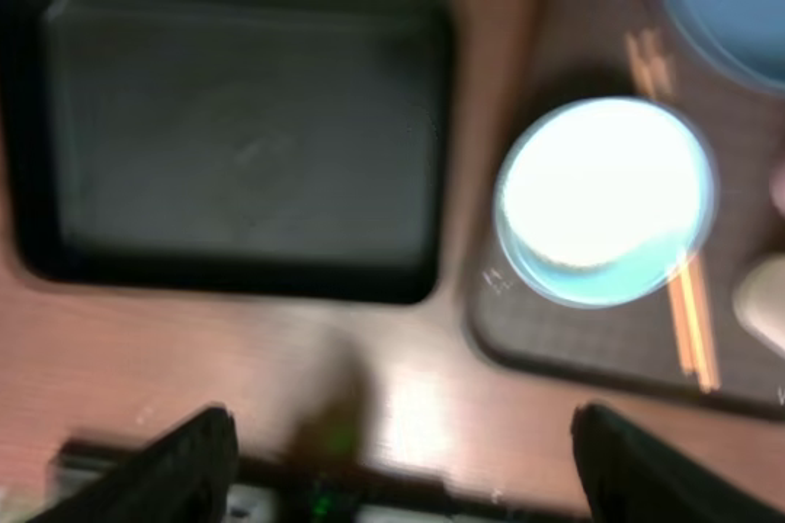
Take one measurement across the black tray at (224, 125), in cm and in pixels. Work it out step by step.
Physical span: about 28.2 cm
Edge pixels: (6, 151), (442, 151)
Span in pixels = 442 - 6 = 436 px
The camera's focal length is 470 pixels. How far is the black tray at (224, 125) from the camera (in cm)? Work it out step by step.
Depth = focal length * physical span / span in pixels = 470 * 28.2 / 436 = 30.4 cm
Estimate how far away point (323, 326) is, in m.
0.346
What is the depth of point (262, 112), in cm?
30.8
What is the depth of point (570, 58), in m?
0.301
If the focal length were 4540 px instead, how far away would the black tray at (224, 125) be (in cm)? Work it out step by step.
Depth = focal length * physical span / span in pixels = 4540 * 28.2 / 436 = 293.6 cm
